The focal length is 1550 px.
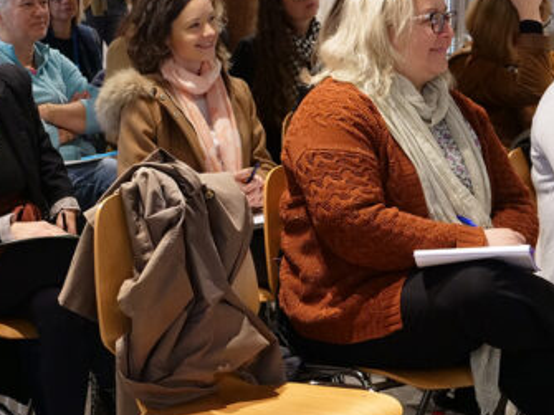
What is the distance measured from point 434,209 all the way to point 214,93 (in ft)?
3.20

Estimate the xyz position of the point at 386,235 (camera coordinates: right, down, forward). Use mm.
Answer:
(234, 62, 3444)

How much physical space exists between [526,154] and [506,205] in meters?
0.78

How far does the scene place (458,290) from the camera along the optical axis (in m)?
3.35

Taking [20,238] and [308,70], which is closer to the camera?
[20,238]

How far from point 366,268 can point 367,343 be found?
0.17 meters

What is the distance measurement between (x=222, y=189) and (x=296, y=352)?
0.52 meters

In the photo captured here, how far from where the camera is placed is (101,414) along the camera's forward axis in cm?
415

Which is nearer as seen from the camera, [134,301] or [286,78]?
[134,301]

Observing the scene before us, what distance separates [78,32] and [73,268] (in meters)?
3.27

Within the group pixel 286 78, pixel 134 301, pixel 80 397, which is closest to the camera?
pixel 134 301

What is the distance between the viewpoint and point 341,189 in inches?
136

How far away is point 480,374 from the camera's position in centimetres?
340

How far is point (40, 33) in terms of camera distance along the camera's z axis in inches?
204

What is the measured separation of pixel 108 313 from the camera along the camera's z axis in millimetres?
3108

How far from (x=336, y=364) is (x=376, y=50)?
749 mm

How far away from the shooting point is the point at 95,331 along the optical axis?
11.9 ft

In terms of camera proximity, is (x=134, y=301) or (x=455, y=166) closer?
(x=134, y=301)

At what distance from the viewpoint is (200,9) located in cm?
423

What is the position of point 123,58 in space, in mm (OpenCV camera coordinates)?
(-524, -510, 5278)

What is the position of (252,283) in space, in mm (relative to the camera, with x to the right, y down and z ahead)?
(-54, 163, 3342)

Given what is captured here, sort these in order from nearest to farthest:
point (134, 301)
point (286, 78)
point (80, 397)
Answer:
point (134, 301) → point (80, 397) → point (286, 78)

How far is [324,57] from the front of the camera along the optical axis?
3797 mm
